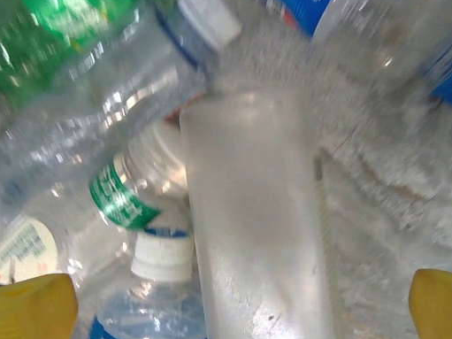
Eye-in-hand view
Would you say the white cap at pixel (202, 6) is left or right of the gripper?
left
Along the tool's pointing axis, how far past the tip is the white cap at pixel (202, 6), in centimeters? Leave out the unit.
10.6
